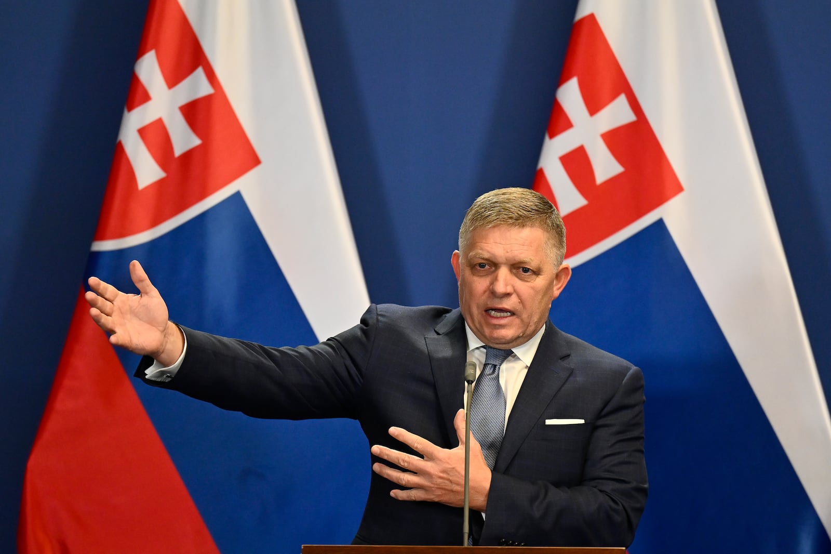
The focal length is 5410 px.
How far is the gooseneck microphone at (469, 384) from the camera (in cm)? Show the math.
Edges: (470, 360), (468, 546)
True span across the view ≈ 26.4 cm
Span in the image = √((470 − 468)² + (546 − 360)²) = 186 px
Depth = focal length × true span / span in the image = 5410 × 26.4 / 186 = 767.9 cm
